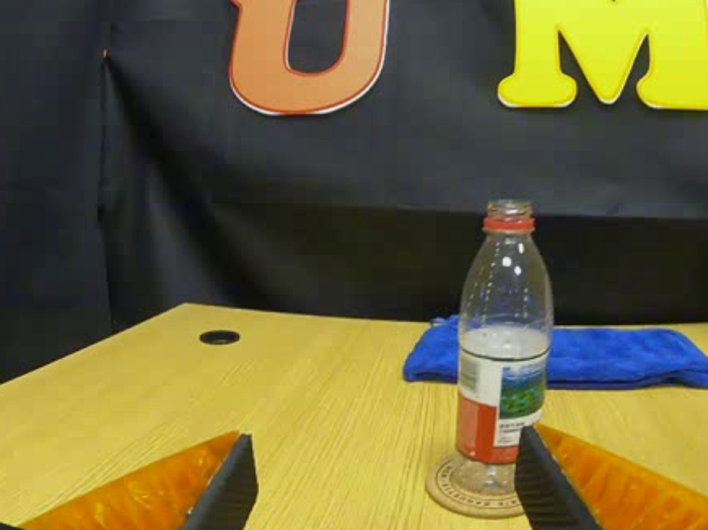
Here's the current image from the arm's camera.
[request] How far does the spot at (476, 304) lie from the point of view of this shot? Report lengths in centimeters.
[reply] 28.3 cm
[request] Which is closer to the camera if you compare the spot at (500, 2) and the spot at (308, 464)?
[reply] the spot at (308, 464)
[request] I need the actual distance from the spot at (433, 215) to the spot at (500, 2), not the on-screen one. Report lengths in centimeters.
[reply] 34.9 cm
[request] Between the spot at (433, 215) and the spot at (46, 417), which is at greater depth?
[reply] the spot at (433, 215)
[request] So how far is the spot at (2, 33) from the spot at (476, 304)? Report lengths in centimeters.
[reply] 81.9 cm
[request] Determine whether the spot at (598, 441) or the spot at (2, 33) is closer to the camera.
[reply] the spot at (598, 441)
